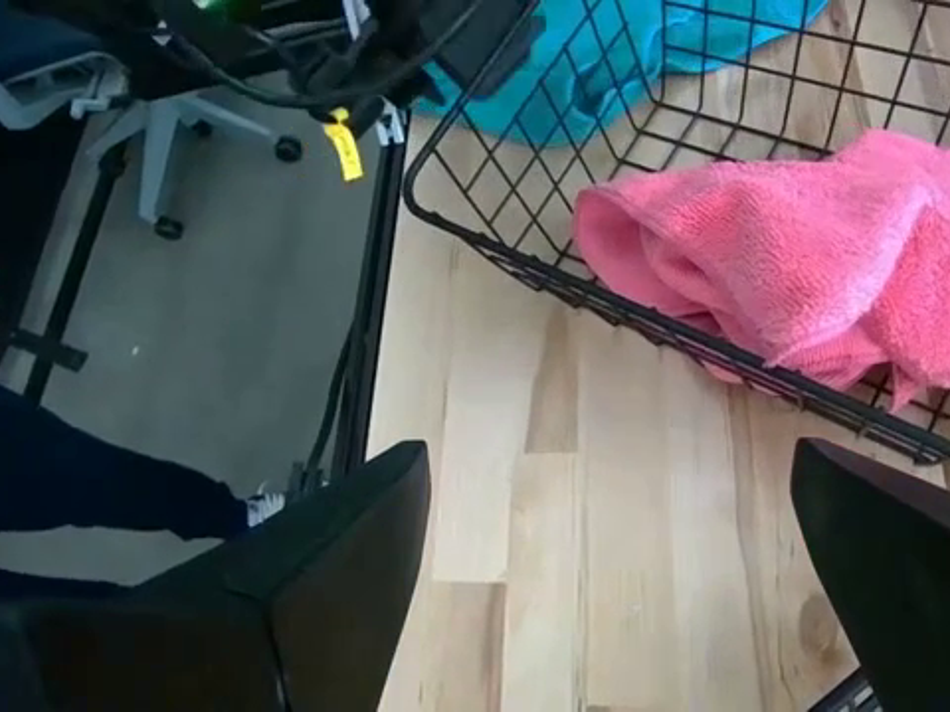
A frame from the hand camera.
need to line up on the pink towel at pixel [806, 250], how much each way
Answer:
3.5 inches to the right, 0.3 inches up.
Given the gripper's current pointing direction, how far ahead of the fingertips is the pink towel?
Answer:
6.1 inches.
